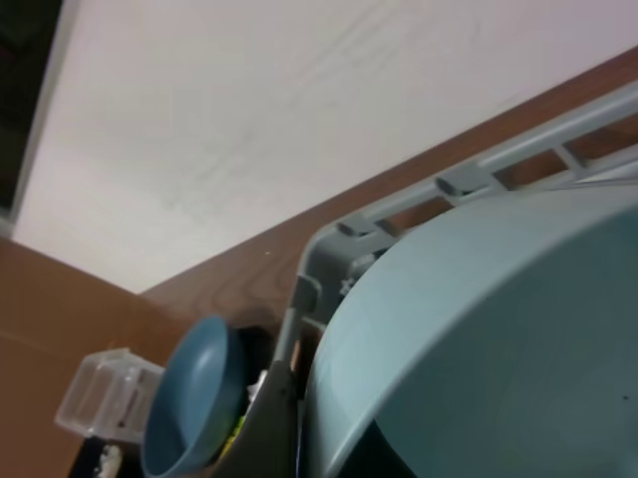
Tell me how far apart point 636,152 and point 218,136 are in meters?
0.436

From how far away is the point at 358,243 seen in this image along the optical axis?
0.345 m

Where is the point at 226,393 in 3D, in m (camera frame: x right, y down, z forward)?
(-0.103, 0.172, 0.476)

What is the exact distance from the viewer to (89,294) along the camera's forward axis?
1.183 metres

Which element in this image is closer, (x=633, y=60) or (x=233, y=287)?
(x=633, y=60)

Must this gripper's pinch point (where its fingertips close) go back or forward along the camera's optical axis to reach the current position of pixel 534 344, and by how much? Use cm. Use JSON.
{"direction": "forward", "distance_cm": 3.3}

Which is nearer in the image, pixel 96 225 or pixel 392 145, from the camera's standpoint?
pixel 392 145

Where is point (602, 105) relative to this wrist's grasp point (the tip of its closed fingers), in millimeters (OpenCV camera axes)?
(137, -98, 110)

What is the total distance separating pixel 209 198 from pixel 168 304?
15.05 inches

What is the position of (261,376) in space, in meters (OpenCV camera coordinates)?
(-0.067, 0.158, 0.496)

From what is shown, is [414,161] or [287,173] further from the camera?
[287,173]

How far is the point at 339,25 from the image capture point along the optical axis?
36.8 cm

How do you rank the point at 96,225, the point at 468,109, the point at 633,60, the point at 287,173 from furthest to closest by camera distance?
the point at 96,225 → the point at 287,173 → the point at 468,109 → the point at 633,60

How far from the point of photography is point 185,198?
68.9 centimetres

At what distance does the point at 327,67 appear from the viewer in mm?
407

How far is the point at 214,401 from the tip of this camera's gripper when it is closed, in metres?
0.415

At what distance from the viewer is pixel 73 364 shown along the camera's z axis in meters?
1.124

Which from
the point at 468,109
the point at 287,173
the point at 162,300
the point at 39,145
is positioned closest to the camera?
the point at 468,109

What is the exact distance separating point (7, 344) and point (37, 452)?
0.274m

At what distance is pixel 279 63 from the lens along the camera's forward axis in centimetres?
41.7

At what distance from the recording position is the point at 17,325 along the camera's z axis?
1.067 meters

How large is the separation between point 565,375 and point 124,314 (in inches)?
50.25

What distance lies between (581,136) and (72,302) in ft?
4.104

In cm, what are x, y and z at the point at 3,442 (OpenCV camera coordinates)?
(-74.6, 48.2, 99.9)

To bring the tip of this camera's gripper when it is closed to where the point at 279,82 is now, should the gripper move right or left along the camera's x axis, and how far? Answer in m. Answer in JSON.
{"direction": "left", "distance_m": 0.038}

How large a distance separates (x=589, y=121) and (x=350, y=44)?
0.755ft

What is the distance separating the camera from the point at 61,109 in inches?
22.64
